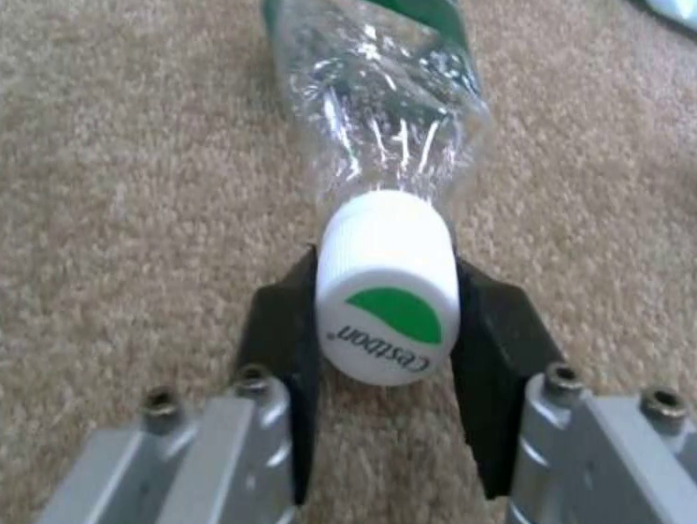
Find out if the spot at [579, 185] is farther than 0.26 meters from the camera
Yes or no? no
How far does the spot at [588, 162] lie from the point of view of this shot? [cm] approximately 20.6 centimeters
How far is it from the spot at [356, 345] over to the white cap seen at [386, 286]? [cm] approximately 1.5 centimeters
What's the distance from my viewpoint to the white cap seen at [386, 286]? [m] approximately 0.099 meters
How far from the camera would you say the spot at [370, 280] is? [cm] approximately 9.9 centimeters
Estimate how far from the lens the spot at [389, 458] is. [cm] approximately 10.9 centimeters
